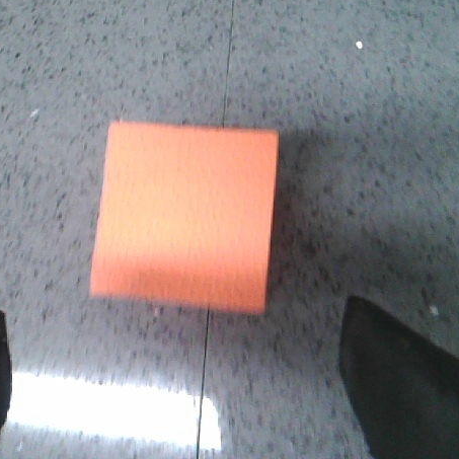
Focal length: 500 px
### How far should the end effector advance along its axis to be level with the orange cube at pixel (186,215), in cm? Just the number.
6.2

